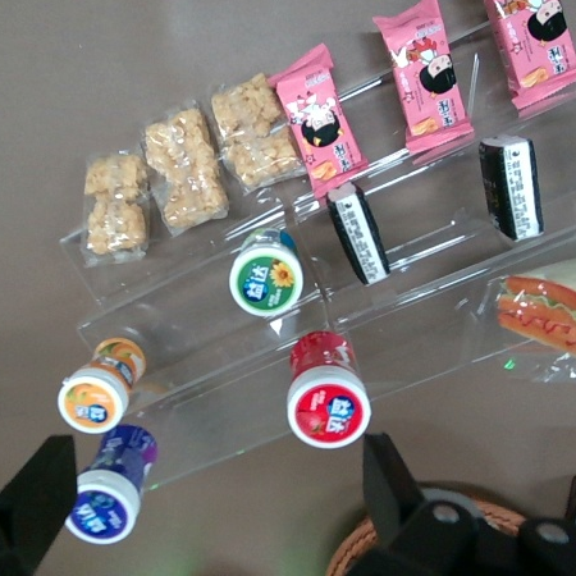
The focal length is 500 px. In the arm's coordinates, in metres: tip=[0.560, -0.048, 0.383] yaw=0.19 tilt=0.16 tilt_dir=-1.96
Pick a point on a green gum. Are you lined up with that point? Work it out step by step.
Green gum: pixel (266, 278)
Spot straight below the gripper: (269, 264)
Error right in the picture ~ -0.001 m
Error up in the picture ~ -0.011 m
Picture right, in the arm's axes = (cos(yaw), sin(yaw)) = (cos(0.19), sin(0.19)) = (0.982, 0.189)
Picture up, in the arm's axes = (-sin(yaw), cos(yaw)) = (-0.189, 0.982)
Move = error right * picture right + error up * picture up = -0.001 * (0.982, 0.189) + (-0.011) * (-0.189, 0.982) = (0.001, -0.011) m
Target = tip + move = (0.560, -0.048) + (0.001, -0.011) = (0.561, -0.059) m
Distance to move = sqrt(0.001**2 + (-0.011)**2) = 0.011 m
Lined up (within 0.02 m)? 0.011 < 0.02, so yes
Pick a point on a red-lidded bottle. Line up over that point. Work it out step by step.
Red-lidded bottle: pixel (327, 401)
Spot straight below the gripper: (269, 264)
Error right in the picture ~ 0.041 m
Error up in the picture ~ -0.078 m
Picture right, in the arm's axes = (cos(yaw), sin(yaw)) = (cos(0.19), sin(0.19)) = (0.982, 0.189)
Picture up, in the arm's axes = (-sin(yaw), cos(yaw)) = (-0.189, 0.982)
Move = error right * picture right + error up * picture up = 0.041 * (0.982, 0.189) + (-0.078) * (-0.189, 0.982) = (0.055, -0.069) m
Target = tip + move = (0.560, -0.048) + (0.055, -0.069) = (0.615, -0.117) m
Distance to move = sqrt(0.055**2 + (-0.069)**2) = 0.088 m
Lined up already (within 0.02 m)? 0.088 >= 0.02, so no
